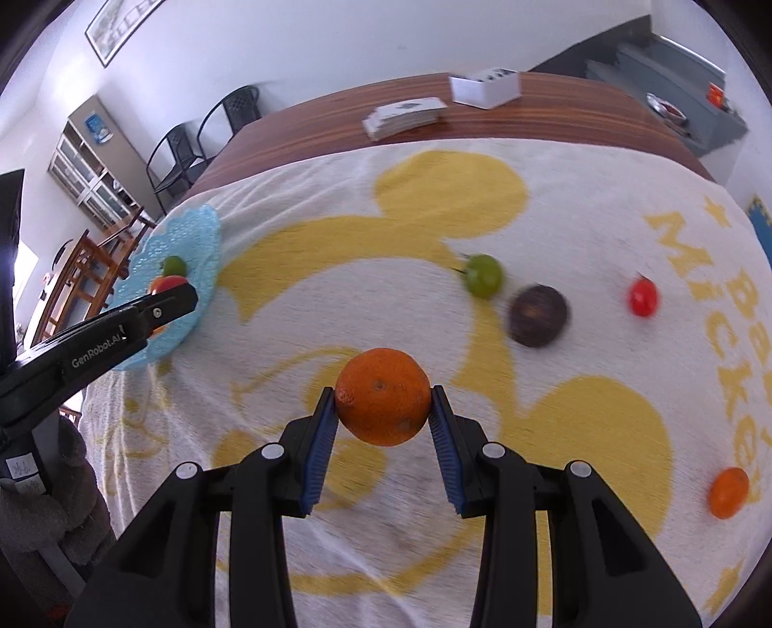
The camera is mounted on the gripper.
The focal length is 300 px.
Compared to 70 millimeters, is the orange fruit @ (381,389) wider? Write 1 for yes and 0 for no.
0
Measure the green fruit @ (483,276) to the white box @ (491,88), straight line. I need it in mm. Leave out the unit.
358
